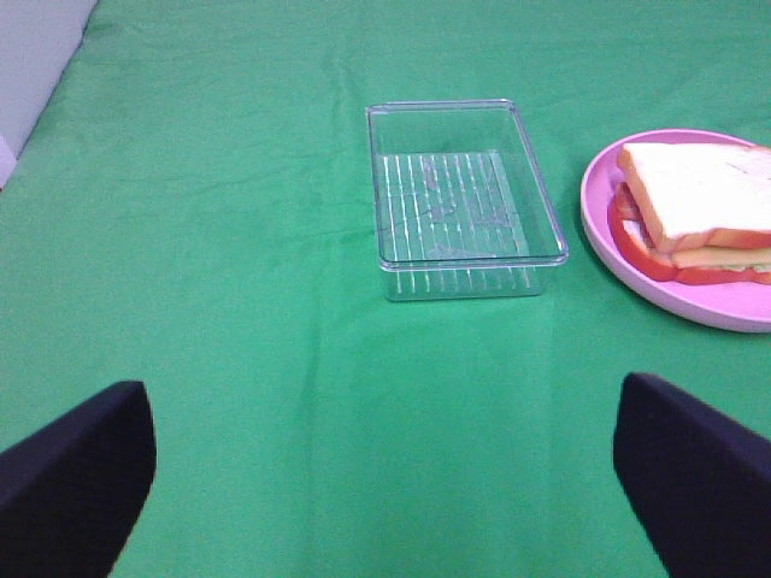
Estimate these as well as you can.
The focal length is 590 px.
**Along the approach direction, how far must the gripper still advance to reach the sandwich at (699, 211) (cm)? No need to be exact.**
32 centimeters

**Would a move to the left bring the gripper in line with the sandwich at (699, 211)? Write 1 for yes and 0 for no.**
0

